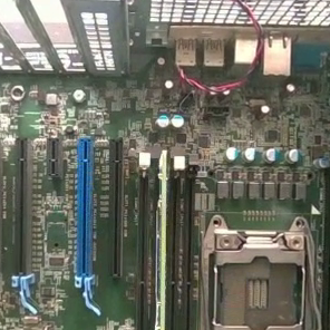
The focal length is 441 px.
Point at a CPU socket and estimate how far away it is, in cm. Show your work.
Pixel: (254, 287)
Edges: (203, 291), (306, 292)
Apparent size = √((306 - 203)² + (292 - 291)²) = 103 px
Physical size ≈ 7.1 cm
Distance from the camera = focal length · physical size / apparent size = 441 · 7.1 / 103 = 30.4 cm
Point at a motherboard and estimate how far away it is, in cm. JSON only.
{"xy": [61, 273], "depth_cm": 29.7}
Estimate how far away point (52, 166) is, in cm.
28.6
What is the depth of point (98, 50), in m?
0.246
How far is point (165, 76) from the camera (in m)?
0.293
